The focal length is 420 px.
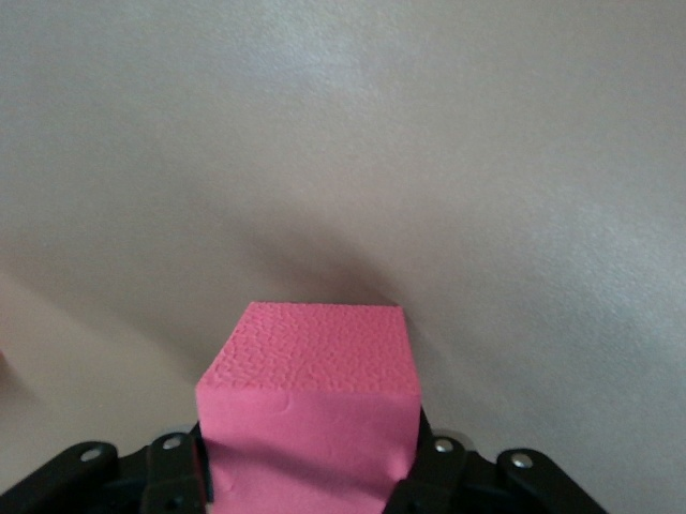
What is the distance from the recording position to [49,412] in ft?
0.65

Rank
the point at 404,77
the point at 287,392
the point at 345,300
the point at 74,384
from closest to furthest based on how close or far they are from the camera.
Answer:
the point at 287,392, the point at 404,77, the point at 345,300, the point at 74,384

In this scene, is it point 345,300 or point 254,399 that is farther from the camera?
point 345,300

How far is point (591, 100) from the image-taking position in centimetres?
13.7

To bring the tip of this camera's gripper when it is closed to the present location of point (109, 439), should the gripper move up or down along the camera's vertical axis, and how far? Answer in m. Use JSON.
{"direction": "down", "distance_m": 0.024}

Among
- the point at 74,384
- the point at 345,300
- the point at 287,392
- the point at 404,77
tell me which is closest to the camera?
the point at 287,392

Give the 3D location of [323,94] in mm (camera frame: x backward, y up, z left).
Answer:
(-146, 59, 8)

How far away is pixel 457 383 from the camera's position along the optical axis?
0.17m

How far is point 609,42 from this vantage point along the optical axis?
132 millimetres

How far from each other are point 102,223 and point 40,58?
0.209 ft

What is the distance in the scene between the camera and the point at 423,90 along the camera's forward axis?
142mm

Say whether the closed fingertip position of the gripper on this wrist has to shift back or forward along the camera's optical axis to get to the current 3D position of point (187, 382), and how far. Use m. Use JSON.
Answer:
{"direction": "forward", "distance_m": 0.021}

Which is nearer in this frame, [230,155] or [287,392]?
[287,392]

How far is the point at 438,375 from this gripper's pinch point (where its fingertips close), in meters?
0.05

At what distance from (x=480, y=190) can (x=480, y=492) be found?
9.6 cm

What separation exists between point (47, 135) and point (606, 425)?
252mm

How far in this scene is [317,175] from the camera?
15.4 centimetres

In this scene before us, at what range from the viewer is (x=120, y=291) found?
0.579ft

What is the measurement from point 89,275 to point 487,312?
6.52 inches

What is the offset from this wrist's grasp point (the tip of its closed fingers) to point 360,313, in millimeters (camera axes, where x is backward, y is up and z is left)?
(13, 43, -16)

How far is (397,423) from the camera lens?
0.11 meters

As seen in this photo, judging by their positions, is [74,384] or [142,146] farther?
[74,384]

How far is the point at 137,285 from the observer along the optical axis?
0.17m

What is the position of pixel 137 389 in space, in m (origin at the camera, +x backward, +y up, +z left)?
(-0.189, -0.059, 0.096)

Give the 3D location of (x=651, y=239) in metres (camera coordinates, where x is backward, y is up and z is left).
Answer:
(-0.147, 0.008, -0.109)

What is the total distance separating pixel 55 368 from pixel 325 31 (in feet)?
0.62

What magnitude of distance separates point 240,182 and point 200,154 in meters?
0.02
